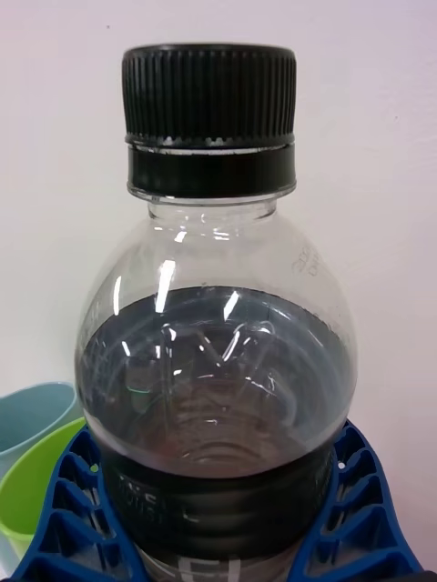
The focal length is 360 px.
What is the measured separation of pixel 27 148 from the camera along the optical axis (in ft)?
1.319

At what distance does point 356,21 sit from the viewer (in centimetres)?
23.8

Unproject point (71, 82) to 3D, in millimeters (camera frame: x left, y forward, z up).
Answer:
(138, 342, 205)

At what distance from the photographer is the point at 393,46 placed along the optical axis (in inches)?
9.26

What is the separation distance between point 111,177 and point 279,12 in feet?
0.655

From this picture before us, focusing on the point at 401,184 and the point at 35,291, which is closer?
the point at 401,184

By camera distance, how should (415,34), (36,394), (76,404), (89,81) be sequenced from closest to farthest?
(415,34)
(89,81)
(76,404)
(36,394)

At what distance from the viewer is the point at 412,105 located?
24.0 cm

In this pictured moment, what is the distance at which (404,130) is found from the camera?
245 mm

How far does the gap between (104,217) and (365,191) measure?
25.4cm

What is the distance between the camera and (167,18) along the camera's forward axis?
28.9cm

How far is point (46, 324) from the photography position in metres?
0.517

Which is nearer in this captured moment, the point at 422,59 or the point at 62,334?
the point at 422,59

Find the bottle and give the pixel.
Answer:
(214, 364)

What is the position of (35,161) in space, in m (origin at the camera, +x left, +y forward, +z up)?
(0.204, 0.404, 0.151)

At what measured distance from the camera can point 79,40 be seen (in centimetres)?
32.7

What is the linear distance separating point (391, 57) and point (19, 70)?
0.352 meters

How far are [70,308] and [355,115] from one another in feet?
1.280
